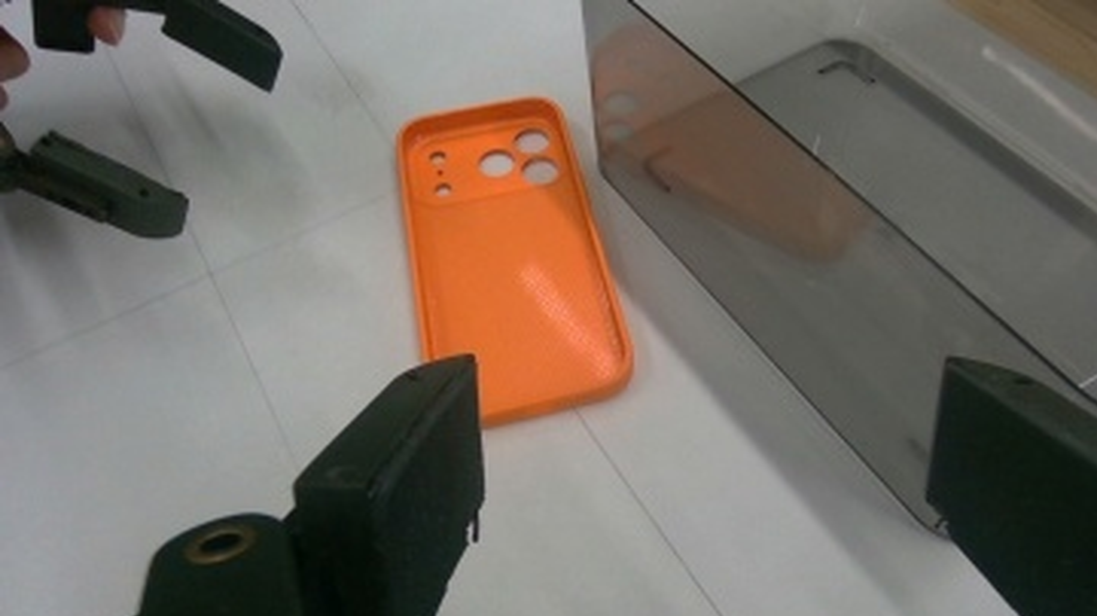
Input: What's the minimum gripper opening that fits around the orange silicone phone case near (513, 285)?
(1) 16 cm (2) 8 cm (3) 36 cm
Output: (2)
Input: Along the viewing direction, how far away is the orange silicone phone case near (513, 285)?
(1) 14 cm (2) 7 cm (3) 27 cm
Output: (3)
